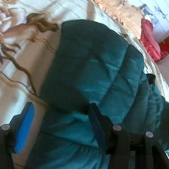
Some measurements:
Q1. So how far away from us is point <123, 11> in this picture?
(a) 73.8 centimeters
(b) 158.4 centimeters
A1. (a) 73.8 centimeters

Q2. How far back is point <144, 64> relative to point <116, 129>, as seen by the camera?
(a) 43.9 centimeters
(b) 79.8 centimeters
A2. (a) 43.9 centimeters

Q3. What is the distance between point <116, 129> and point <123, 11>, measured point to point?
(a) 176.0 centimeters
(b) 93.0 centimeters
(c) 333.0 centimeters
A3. (b) 93.0 centimeters

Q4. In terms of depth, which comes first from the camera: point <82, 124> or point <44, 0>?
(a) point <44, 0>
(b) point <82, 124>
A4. (b) point <82, 124>

